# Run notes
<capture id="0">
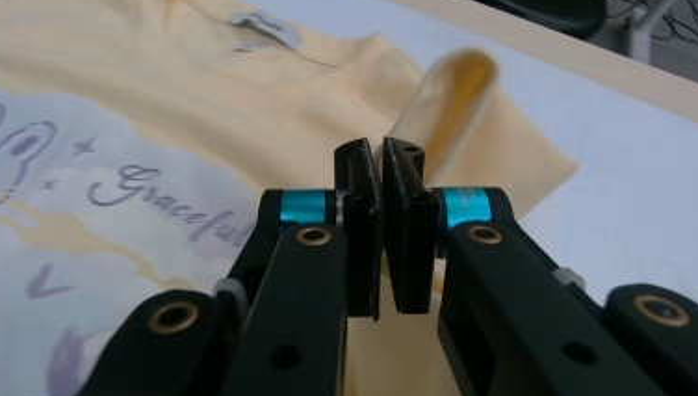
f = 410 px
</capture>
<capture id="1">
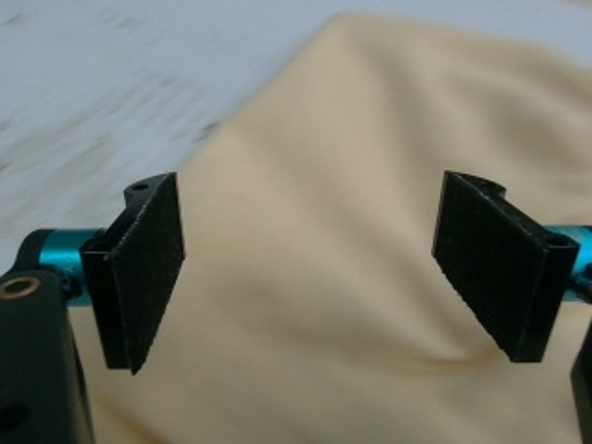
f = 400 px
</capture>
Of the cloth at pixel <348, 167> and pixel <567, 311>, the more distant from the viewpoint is the cloth at pixel <348, 167>.
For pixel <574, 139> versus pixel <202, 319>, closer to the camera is pixel <202, 319>.
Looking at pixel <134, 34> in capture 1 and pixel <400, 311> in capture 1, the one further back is pixel <134, 34> in capture 1.
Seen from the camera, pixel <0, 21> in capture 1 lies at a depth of 10.1 inches.
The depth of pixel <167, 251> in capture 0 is 7.1 inches.
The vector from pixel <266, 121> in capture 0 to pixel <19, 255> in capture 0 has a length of 5.0 inches.
